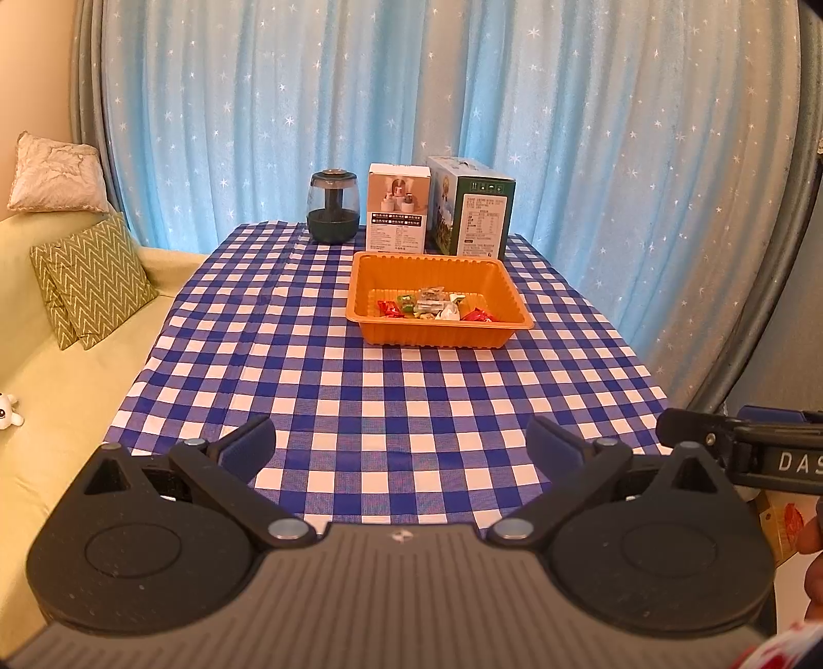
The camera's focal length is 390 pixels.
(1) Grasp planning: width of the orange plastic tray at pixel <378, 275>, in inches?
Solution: 10.8 in
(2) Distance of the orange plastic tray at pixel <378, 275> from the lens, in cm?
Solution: 69.7 cm
